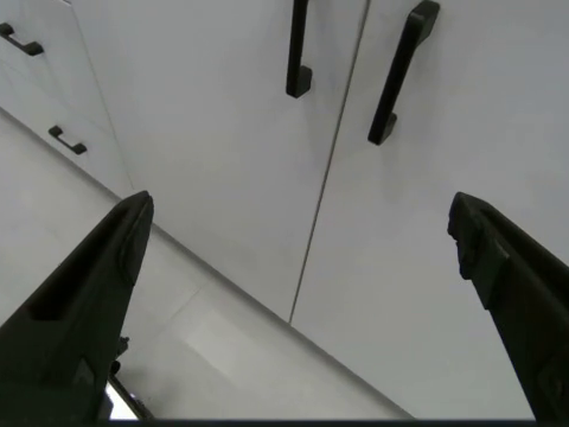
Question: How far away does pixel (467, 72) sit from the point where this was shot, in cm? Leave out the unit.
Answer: 22.8

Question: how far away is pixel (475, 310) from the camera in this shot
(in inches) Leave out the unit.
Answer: 13.8

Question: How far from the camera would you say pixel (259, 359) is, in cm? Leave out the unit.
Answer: 74.3

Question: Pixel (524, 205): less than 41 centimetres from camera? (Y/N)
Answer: Y

